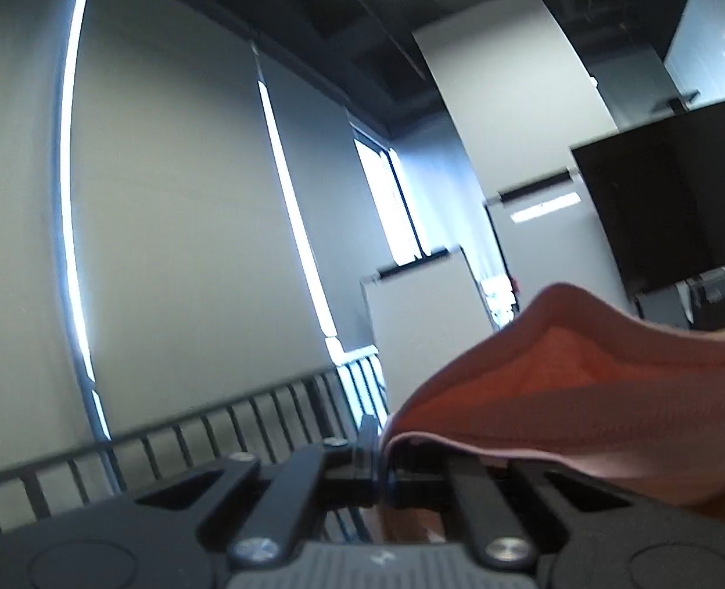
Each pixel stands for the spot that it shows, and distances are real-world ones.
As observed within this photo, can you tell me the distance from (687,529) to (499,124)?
2.67 meters

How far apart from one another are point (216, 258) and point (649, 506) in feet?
6.28

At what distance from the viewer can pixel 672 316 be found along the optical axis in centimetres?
142.4

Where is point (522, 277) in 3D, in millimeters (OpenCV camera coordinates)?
(670, -75, 1728)

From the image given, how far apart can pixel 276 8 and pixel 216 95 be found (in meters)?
0.84

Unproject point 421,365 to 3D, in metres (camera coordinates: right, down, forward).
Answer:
(0.243, 0.291, 1.756)

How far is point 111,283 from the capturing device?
52.54 inches

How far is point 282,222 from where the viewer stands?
2.33 m

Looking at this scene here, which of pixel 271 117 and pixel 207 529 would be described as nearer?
pixel 207 529

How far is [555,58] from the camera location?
2.21m

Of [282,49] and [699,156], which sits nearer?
[699,156]

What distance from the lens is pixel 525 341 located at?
11.7 cm

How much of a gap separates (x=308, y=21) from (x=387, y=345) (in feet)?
7.62

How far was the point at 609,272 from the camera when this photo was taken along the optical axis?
1540 mm

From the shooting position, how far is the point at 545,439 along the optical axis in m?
0.11

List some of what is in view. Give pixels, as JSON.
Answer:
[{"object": "black railing", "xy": [151, 452]}, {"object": "pink garment", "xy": [616, 400]}]

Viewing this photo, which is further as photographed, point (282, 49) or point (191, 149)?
point (282, 49)

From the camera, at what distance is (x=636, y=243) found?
142.2 cm
